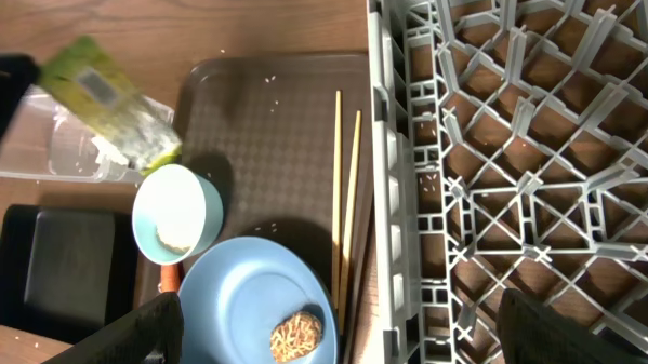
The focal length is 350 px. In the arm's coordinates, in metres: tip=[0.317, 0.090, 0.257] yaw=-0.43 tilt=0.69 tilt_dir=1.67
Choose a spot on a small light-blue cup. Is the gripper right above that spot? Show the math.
Small light-blue cup: pixel (176, 193)
Spot straight below the gripper: (447, 268)
Error right in the image ≈ -0.329 m
Error up in the image ≈ 0.084 m
Image right, in the arm's axes = (cos(yaw), sin(yaw)) = (cos(-0.43), sin(-0.43)) = (0.909, -0.417)
Image up, in the arm's axes = (-sin(yaw), cos(yaw)) = (0.417, 0.909)
Move = error right × image right + error up × image up = -0.329 × (0.909, -0.417) + 0.084 × (0.417, 0.909) = (-0.264, 0.214) m
Target = tip + move = (0.317, 0.090) + (-0.264, 0.214) = (0.053, 0.304) m
Length of the move = √((-0.264)² + 0.214²) = 0.340 m
Lined up (within 0.02 m)? 0.340 ≥ 0.02, so no
